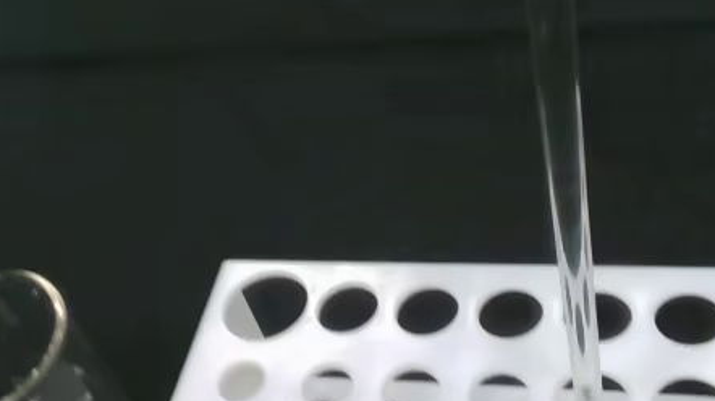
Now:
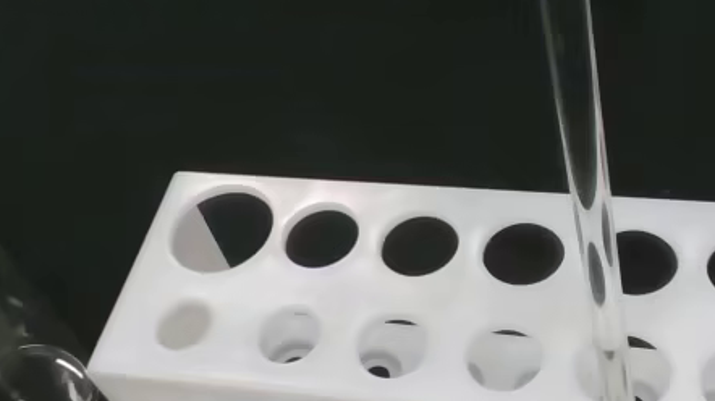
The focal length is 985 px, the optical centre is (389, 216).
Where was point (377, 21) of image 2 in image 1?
[374, 123]
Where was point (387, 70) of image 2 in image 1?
[385, 165]
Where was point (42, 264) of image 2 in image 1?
[96, 344]
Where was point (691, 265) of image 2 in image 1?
[642, 317]
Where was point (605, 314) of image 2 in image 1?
[577, 356]
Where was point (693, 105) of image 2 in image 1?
[645, 186]
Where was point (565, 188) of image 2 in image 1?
[542, 260]
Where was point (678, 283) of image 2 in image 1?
[632, 331]
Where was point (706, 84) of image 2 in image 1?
[655, 168]
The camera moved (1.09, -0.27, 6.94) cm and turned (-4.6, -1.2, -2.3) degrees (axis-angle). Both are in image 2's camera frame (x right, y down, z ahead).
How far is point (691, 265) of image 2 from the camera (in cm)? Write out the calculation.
In image 1: (642, 317)
Lens distortion: small
With the camera's turn undone = (642, 317) rotated by (4.6, 1.2, 2.3) degrees = (660, 248)
Parallax in x = 660 − 691 = -31 px
Pixels from centre = 660 − 389 = 271 px
Depth = (focal length × move right − pixels from centre × move ahead) ÷ parallax = (985 × 1.09 − 271 × 6.94) ÷ (-31) = (1073.65 − 1880.74) ÷ (-31) = -807.09 ÷ (-31) = 26.0 cm
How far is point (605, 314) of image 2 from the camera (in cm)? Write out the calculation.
In image 1: (577, 356)
Lens distortion: small
With the camera's turn undone = (577, 356) rotated by (4.6, 1.2, 2.3) degrees = (593, 284)
Parallax in y = 284 − 314 = -30 px
Pixels from centre = 284 − 216 = 68 px
Depth = (focal length × move down − pixels from centre × move ahead) ÷ parallax = (985 × (-0.27) − 68 × 6.94) ÷ (-30) = (-265.95 − 471.92) ÷ (-30) = -737.87 ÷ (-30) = 24.6 cm
